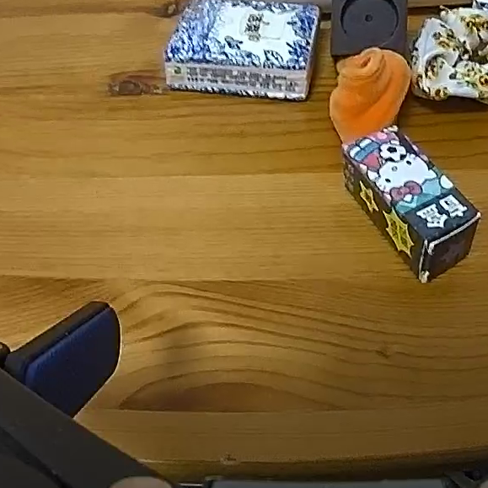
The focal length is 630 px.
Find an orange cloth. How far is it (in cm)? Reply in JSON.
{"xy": [369, 90], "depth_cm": 22.1}
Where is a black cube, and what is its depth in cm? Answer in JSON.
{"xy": [369, 18], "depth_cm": 26.0}
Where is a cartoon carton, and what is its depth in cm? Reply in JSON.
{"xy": [411, 208], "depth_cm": 19.9}
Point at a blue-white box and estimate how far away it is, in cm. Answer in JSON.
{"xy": [243, 48], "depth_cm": 25.8}
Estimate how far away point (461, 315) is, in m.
0.20
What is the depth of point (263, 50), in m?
0.26
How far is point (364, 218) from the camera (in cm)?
22.5
